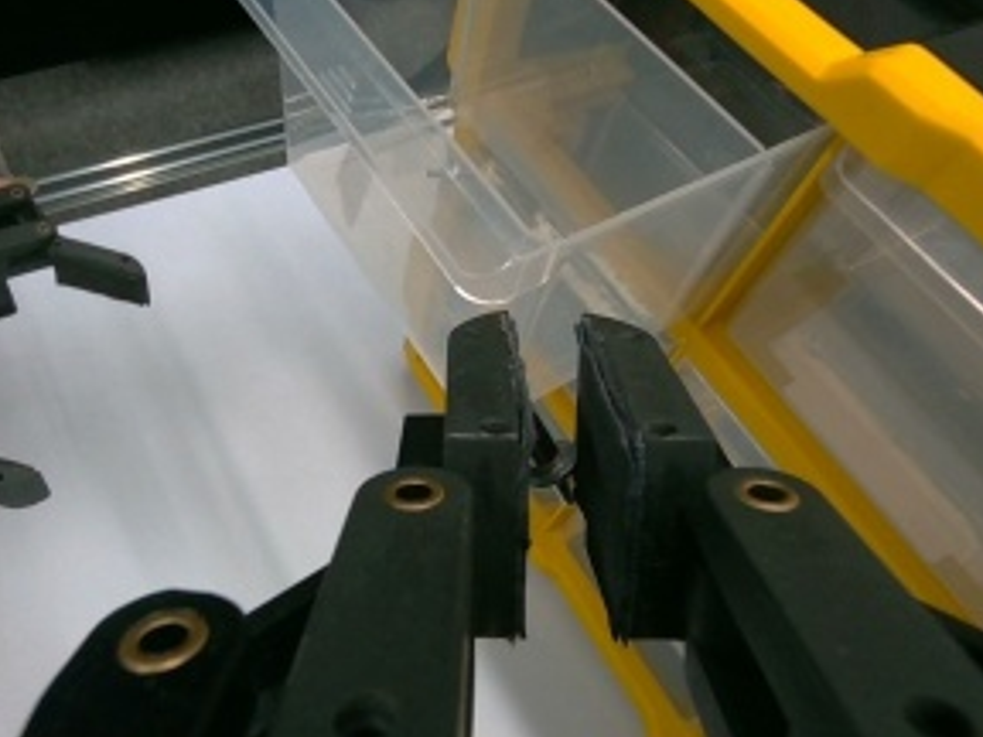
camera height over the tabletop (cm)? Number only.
39.0

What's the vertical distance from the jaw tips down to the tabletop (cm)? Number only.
29.7

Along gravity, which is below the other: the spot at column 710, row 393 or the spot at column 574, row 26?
spot at column 710, row 393

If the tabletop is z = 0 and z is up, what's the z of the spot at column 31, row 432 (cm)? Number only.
0.0

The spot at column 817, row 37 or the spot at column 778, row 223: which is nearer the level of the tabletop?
spot at column 778, row 223

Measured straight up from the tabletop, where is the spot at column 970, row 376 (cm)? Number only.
26.7

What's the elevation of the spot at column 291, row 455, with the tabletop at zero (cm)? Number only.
0.0

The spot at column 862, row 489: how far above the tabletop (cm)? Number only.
21.5

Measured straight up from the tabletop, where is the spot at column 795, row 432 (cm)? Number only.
21.3

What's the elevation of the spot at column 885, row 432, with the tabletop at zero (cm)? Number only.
23.5

